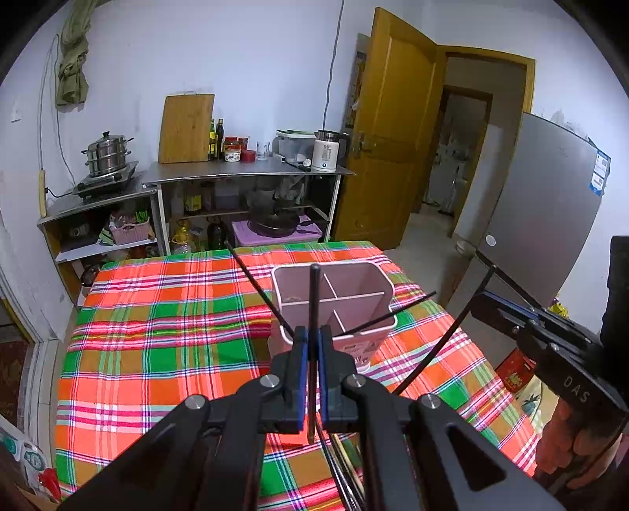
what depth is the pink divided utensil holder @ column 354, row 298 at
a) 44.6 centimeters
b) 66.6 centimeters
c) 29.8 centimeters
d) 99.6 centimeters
c
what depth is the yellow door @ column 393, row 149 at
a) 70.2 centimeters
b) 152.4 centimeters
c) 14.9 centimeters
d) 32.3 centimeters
b
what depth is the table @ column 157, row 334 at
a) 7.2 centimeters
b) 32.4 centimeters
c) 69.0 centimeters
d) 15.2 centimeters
b
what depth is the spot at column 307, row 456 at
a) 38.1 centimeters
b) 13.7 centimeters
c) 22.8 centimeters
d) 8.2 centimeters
c
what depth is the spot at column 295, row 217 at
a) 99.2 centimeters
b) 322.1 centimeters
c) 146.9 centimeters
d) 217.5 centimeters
c
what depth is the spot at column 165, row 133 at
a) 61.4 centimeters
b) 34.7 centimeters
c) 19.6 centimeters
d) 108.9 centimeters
d
